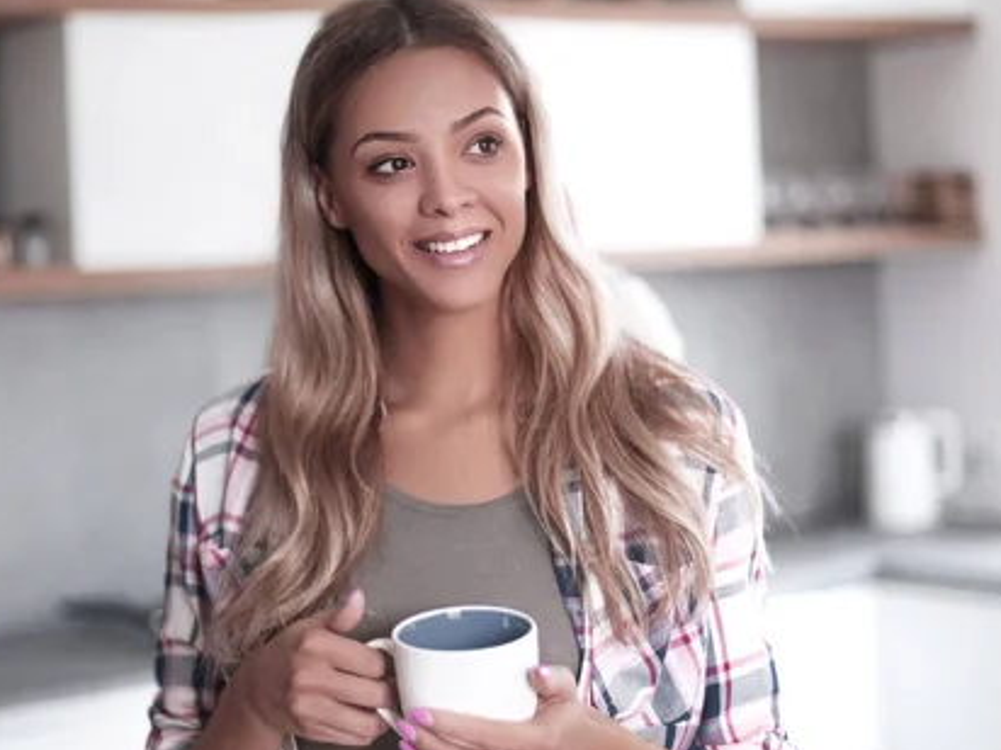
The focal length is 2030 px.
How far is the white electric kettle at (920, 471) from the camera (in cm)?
384.8
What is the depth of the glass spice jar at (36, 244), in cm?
299.8
